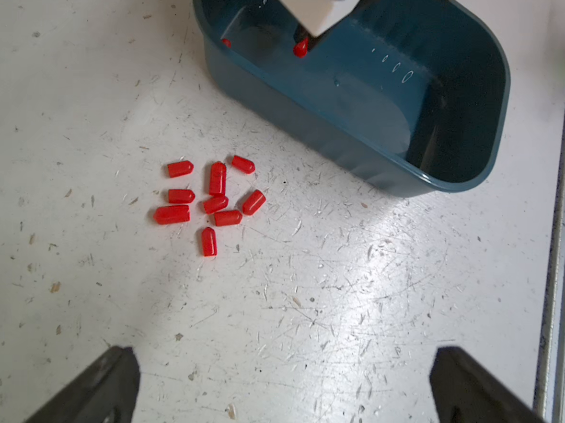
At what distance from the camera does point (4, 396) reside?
0.619 feet

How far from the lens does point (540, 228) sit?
0.317m

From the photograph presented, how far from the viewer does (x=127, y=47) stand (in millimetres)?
243

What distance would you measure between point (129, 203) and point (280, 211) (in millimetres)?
107

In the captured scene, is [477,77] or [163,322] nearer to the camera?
[163,322]

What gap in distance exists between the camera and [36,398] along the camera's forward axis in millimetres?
192

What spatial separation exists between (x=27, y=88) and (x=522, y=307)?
42.8cm

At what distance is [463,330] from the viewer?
10.68 inches

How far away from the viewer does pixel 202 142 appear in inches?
9.60

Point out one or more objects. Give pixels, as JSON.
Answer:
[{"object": "held sleeve", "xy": [301, 46]}]

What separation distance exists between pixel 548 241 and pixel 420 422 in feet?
0.687

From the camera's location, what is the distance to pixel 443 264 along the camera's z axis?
27.9 cm

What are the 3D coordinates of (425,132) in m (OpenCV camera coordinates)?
(0.137, -0.072, 0.300)

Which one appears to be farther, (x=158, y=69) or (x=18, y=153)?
(x=158, y=69)

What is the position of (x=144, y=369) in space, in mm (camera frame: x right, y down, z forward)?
(-84, 89, 208)

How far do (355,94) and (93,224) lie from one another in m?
0.233

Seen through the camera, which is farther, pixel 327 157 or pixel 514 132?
pixel 514 132

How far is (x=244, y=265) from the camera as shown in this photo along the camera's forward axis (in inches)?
9.25
